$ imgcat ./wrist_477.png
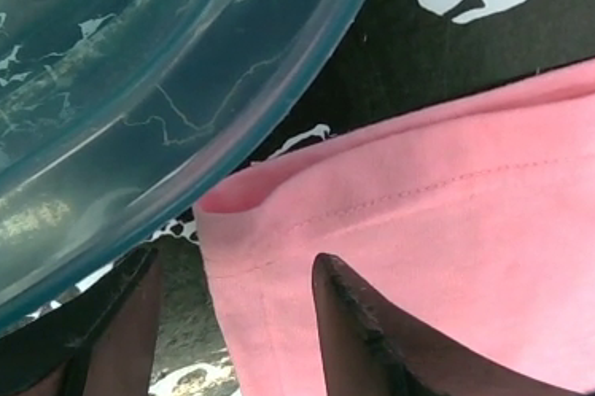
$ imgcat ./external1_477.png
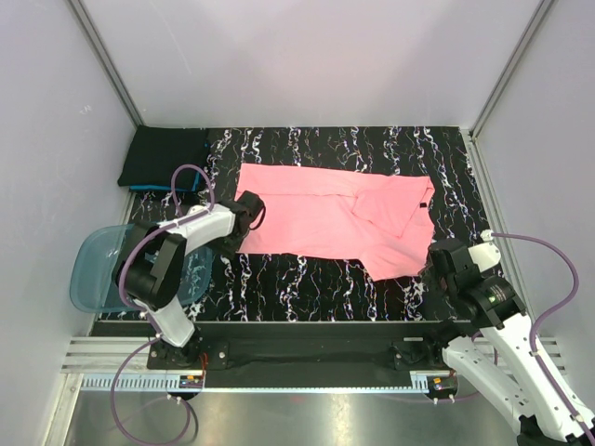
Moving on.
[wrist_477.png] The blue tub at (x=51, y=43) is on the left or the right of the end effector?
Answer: Left
